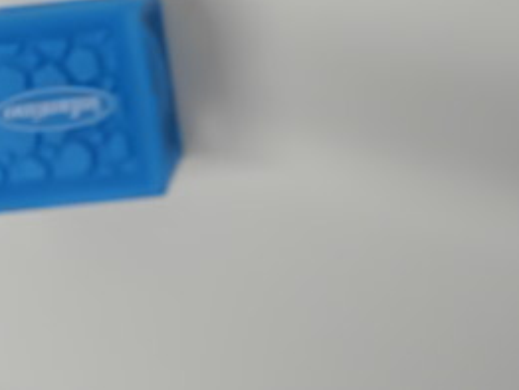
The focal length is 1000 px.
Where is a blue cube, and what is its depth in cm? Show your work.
Position in the image: (62, 99)
Edge pixels: (48, 5), (73, 203)
Size in pixels = sqrt((73 - 48)**2 + (203 - 5)**2) = 200 px
Actual size ~ 5.4 cm
Depth = focal length * actual size / size in pixels = 1000 * 5.4 / 200 = 27.0 cm
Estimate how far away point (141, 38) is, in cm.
26.9
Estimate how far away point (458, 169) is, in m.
0.327
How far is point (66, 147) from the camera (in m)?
0.275
